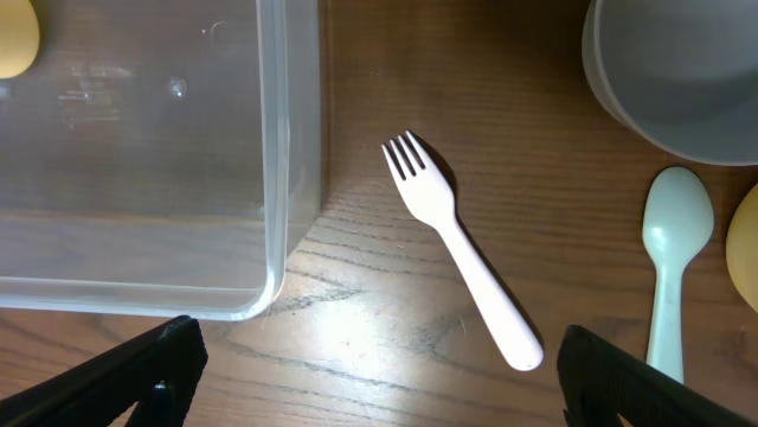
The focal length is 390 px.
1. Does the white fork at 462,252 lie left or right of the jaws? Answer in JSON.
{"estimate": "right"}
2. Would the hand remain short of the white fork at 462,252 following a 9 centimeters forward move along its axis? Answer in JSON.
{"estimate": true}
